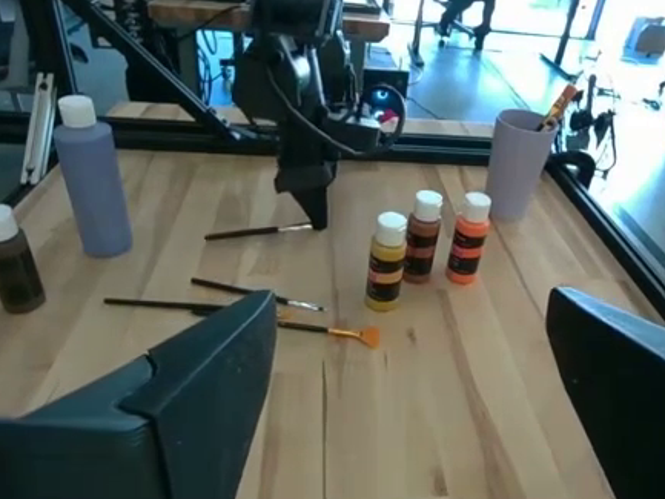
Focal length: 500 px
Input: I need the width of the purple cup. Use centimeters.
Output: 6
Input: length the tall purple bottle at <83, 135> please
Use centimeters.
Output: 17
Input: Give me the depth of the tall purple bottle at <83, 135>. Use centimeters.
Output: 45
Input: Is the purple cup nearer the camera than the small brown bottle at <5, 249>, or is it the reverse?
Output: small brown bottle
Input: Need to know how long the purple cup is before moving on. Use centimeters.
Output: 14
